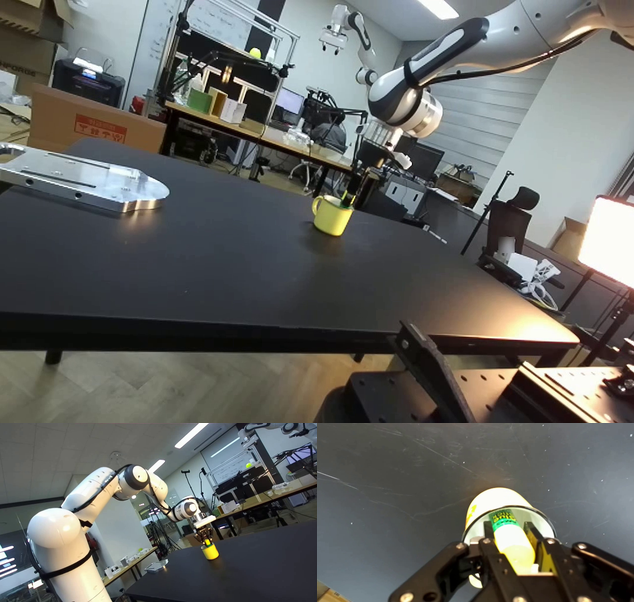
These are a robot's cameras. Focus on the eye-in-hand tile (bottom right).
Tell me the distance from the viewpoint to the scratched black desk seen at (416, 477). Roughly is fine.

24 centimeters.

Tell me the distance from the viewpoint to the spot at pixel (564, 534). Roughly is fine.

28 centimeters.

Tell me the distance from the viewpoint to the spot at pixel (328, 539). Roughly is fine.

27 centimeters.

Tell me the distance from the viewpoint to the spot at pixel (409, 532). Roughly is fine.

27 centimeters.

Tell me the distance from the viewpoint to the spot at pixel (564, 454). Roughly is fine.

23 centimeters.

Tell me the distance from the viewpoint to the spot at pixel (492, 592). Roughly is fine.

8 centimeters.

